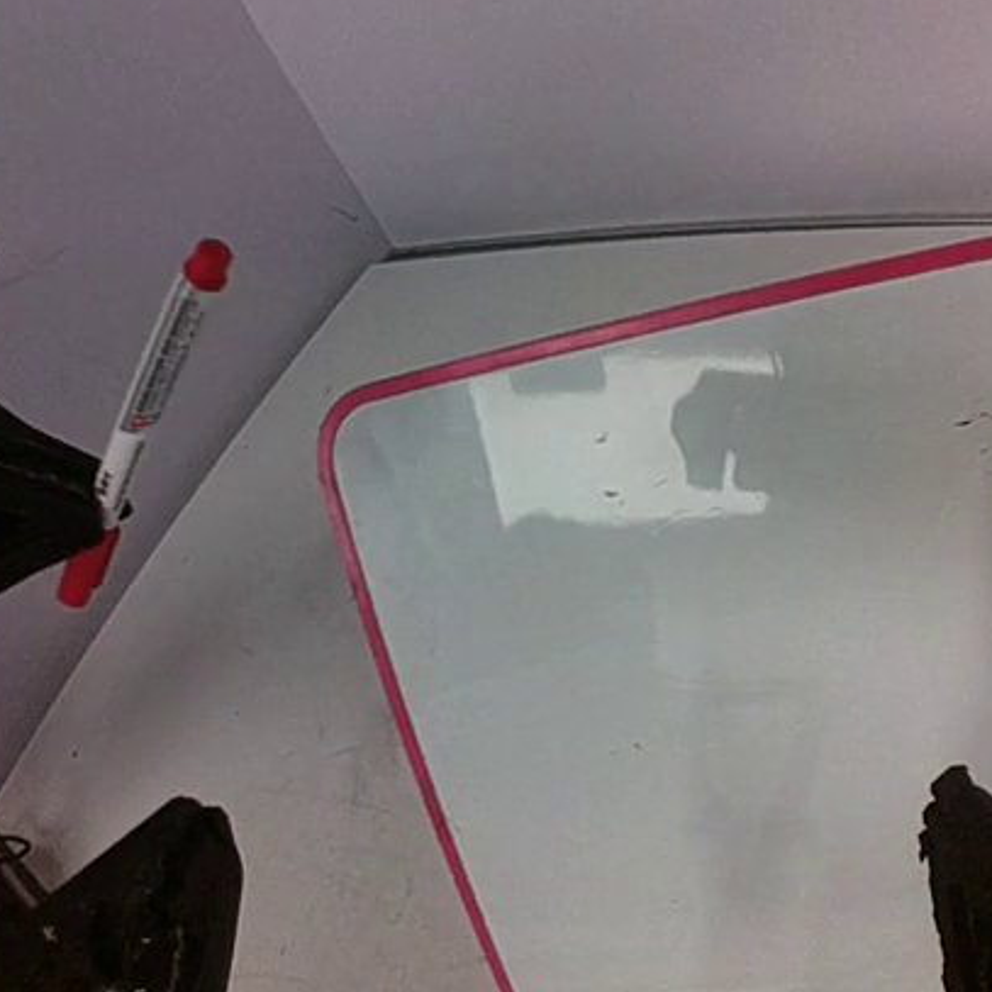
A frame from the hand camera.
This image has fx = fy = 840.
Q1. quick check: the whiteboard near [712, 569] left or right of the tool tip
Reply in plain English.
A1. To bring the tool in line with the whiteboard, nudge it right.

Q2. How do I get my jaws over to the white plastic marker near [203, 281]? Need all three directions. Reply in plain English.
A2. Using the gripper's own axes, the move from the fingertips to the white plastic marker is 8.3 cm to the left, 4.1 cm up and 10.5 cm forward.

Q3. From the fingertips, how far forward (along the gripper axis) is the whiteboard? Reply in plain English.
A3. Looking down the gripper's axis, the fingertips are behind the whiteboard by 13.2 cm.

